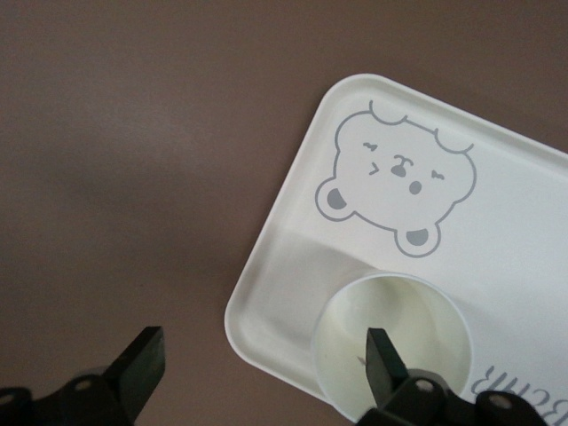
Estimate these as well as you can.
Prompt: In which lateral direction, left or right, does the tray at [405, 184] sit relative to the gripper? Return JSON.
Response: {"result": "right"}

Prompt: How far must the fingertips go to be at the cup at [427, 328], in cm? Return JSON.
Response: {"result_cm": 11.8}

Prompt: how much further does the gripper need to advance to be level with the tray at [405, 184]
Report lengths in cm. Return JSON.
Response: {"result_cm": 8.5}

